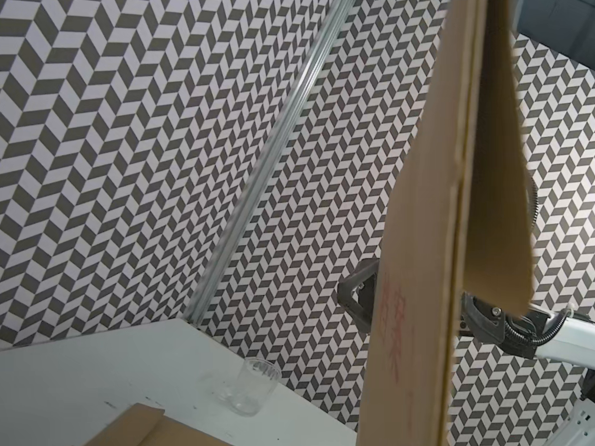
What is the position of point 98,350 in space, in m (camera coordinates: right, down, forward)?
(-0.325, 0.208, 0.702)

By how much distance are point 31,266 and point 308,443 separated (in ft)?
1.648

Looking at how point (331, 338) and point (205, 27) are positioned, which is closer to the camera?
point (205, 27)

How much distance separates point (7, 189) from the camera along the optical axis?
1.875ft

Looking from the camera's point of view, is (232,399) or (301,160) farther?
(301,160)

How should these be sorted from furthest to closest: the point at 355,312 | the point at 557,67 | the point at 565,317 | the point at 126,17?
the point at 557,67 > the point at 126,17 > the point at 565,317 > the point at 355,312

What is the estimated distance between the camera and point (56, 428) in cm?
52.7

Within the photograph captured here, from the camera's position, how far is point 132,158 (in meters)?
0.685

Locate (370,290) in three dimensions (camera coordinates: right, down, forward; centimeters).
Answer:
(7.2, 6.3, 34.0)

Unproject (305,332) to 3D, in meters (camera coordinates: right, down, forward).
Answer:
(0.025, 0.252, 0.865)

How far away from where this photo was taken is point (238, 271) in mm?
942

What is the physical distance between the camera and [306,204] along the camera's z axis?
89.7 centimetres

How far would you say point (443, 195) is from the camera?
7.0 cm

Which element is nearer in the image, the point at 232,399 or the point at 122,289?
the point at 232,399

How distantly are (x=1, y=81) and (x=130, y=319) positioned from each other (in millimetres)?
452

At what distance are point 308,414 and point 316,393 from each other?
10.7 centimetres

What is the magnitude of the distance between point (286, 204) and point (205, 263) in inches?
9.39

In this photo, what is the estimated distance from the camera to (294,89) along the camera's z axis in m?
0.921

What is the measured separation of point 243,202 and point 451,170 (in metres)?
0.891

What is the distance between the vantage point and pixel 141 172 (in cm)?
70.9

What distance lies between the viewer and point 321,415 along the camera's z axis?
0.746m

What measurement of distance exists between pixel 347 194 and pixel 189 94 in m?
0.365

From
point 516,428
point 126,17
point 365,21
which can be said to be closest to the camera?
point 126,17
